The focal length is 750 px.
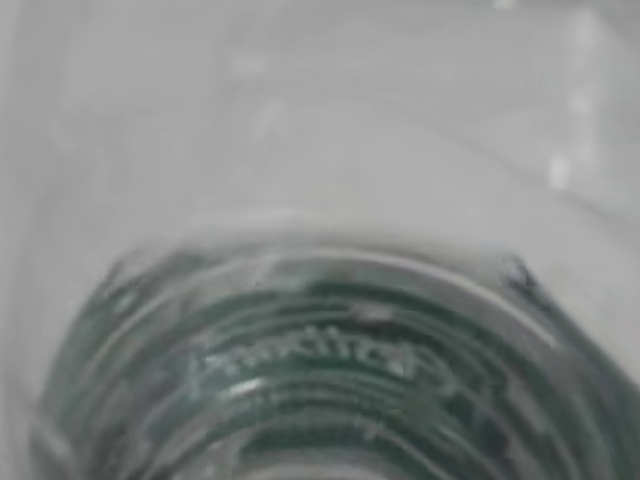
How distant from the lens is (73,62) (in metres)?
0.379

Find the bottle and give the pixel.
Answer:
[382,279]

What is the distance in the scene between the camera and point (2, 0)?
471 mm

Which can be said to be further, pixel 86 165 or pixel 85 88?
pixel 85 88

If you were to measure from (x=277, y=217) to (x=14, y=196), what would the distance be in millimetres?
97

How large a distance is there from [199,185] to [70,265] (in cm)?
6.8

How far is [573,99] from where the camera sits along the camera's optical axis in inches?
14.66

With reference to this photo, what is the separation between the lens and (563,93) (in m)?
0.378

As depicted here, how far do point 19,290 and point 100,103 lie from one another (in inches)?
5.32

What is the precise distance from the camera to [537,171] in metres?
0.314

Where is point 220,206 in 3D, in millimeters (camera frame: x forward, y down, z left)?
(278, -12, 37)

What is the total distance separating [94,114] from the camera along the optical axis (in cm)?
33.4

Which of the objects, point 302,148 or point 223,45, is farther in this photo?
point 223,45

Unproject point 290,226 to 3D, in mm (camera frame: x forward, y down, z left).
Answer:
(269, -5, 11)

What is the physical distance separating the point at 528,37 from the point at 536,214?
179 millimetres

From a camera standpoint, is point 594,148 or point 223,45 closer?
point 594,148

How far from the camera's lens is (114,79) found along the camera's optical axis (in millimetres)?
365

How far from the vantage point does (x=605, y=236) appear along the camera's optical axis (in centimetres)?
27.4
